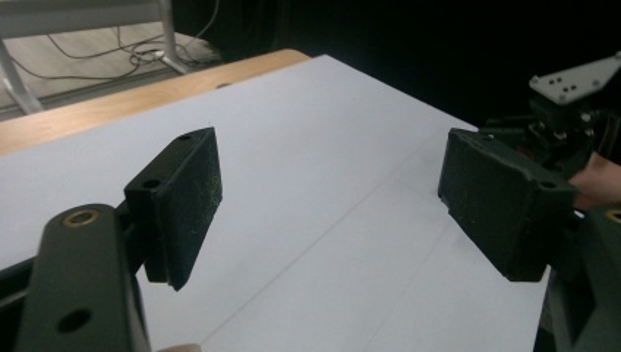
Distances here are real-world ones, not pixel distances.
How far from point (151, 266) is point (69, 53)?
2.475m

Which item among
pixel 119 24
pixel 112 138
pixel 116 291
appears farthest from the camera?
pixel 119 24

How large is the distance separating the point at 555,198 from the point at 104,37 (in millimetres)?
2771

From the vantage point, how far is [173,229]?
78 millimetres

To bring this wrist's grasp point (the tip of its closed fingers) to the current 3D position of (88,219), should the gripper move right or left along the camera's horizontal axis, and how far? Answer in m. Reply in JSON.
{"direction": "left", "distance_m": 0.053}

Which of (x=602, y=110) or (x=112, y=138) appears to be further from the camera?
(x=112, y=138)

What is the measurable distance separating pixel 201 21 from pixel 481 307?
2.144 m

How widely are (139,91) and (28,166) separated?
22.4 cm

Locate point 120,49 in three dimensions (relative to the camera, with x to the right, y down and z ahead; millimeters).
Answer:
(-1262, -845, 2103)

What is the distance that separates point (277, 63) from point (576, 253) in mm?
674

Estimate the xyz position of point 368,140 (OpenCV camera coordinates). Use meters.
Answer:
(0.087, -0.053, 0.474)

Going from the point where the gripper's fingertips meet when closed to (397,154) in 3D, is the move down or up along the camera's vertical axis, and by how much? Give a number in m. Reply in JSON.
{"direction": "up", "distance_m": 0.026}

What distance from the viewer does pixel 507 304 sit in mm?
298

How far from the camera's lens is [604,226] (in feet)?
0.211

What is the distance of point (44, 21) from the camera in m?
1.438

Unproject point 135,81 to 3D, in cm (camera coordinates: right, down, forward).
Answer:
(-101.0, -54.6, 182.6)

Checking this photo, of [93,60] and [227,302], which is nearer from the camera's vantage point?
[227,302]

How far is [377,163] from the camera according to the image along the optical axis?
1.421 feet

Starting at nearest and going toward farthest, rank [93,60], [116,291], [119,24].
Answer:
[116,291] < [119,24] < [93,60]

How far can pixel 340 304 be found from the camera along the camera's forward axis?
0.887 ft

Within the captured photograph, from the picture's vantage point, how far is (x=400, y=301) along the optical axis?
0.282 metres

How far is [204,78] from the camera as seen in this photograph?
0.578 meters

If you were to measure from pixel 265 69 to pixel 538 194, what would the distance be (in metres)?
0.634

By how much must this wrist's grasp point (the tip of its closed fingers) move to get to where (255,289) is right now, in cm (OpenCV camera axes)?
(-5.0, 10.0, 15.9)

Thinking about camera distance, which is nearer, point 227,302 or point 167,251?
point 167,251

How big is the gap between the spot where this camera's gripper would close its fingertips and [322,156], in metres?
0.316

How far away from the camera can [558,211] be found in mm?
74
